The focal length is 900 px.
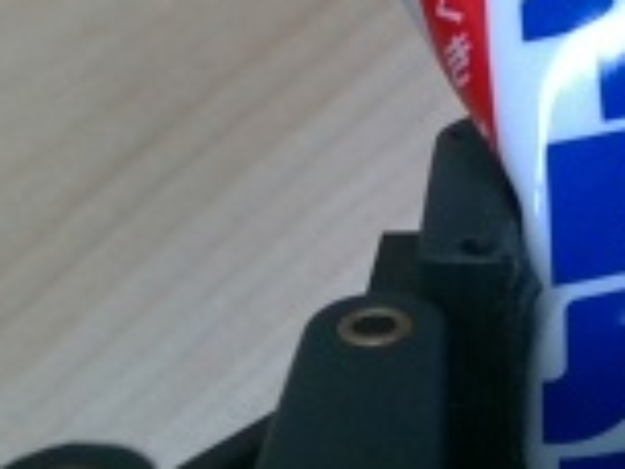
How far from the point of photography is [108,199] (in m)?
0.223

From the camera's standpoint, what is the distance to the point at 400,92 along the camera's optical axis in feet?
0.708

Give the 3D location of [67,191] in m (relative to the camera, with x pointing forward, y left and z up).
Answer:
(0.226, 0.056, 0.011)

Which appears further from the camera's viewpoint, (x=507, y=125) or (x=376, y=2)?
(x=376, y=2)

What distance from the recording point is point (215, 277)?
21.3 centimetres

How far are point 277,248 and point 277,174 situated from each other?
0.059ft

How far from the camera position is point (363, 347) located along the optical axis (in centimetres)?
7.1

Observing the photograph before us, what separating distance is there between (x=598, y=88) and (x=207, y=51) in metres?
0.161

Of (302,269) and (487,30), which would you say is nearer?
(487,30)

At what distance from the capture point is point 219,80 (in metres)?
0.226

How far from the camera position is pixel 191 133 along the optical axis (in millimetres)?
224

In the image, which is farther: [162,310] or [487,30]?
[162,310]

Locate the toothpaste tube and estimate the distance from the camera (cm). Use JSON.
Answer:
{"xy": [606, 154], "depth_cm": 8.1}

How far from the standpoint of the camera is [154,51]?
0.759ft

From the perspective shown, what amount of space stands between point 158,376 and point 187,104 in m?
0.064

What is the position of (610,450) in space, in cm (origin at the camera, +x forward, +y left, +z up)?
(8.4, -2.8, -2.1)

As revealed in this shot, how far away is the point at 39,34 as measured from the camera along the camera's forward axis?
0.783 ft

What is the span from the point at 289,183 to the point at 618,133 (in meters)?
0.139
